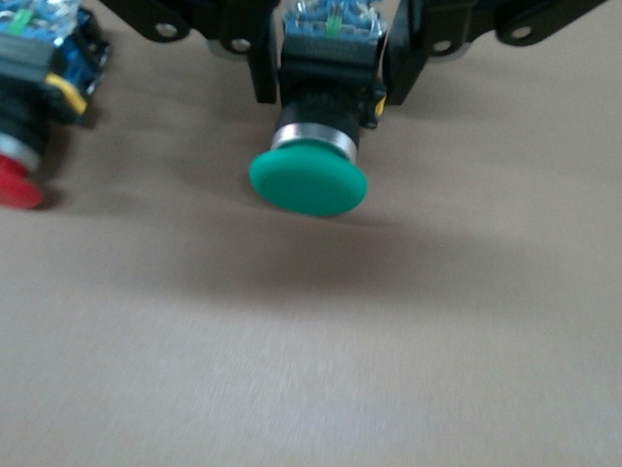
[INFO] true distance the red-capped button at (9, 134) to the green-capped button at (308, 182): 4.0 inches.
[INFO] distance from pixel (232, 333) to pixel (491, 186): 4.6 inches.
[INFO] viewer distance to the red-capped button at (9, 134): 5.4 inches.
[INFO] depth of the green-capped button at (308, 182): 5.3 inches.
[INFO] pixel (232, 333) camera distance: 6.0 inches.
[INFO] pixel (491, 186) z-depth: 6.8 inches.
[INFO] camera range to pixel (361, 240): 6.4 inches.
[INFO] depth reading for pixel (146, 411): 5.6 inches.
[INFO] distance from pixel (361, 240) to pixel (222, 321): 2.4 inches.
